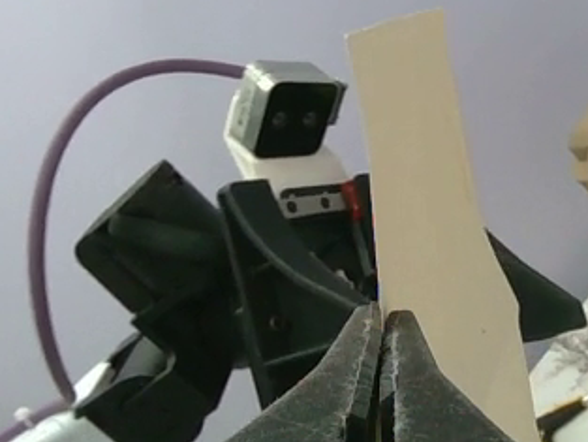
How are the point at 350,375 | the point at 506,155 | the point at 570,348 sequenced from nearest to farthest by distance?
1. the point at 350,375
2. the point at 570,348
3. the point at 506,155

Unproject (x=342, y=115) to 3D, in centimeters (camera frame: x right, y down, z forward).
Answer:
(5.8, -12.3, 86.5)

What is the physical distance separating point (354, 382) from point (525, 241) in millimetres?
847

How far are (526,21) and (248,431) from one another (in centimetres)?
88.8

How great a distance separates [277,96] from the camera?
0.348m

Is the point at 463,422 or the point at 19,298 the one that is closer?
the point at 463,422

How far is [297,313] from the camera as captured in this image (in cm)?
30.5

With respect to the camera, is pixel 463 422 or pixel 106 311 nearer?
pixel 463 422

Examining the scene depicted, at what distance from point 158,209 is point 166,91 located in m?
0.468

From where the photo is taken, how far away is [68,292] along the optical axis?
832 mm

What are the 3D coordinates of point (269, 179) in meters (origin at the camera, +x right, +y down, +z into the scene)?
(-0.010, -0.019, 0.356)

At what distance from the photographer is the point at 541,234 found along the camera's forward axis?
903mm

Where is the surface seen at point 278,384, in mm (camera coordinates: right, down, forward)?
(-5, 65, 299)

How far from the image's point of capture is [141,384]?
423 millimetres

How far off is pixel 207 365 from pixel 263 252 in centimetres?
14.3

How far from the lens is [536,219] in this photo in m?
0.901

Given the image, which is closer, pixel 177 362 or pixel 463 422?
pixel 463 422

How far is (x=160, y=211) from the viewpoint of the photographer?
391mm

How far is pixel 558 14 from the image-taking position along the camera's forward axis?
885 millimetres

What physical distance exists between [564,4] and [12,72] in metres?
0.639

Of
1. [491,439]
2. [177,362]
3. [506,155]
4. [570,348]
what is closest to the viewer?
[491,439]

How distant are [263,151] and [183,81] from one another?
0.500m

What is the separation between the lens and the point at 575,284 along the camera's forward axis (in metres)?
0.913
